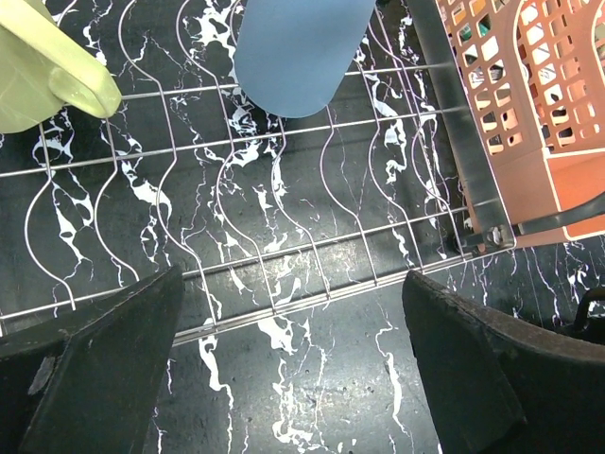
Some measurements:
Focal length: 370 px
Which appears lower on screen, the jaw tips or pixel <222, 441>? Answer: Pixel <222, 441>.
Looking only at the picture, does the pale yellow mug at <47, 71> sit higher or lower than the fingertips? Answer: Higher.
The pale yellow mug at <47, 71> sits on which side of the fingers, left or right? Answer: Left.
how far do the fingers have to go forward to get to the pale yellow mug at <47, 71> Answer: 0.109 m.
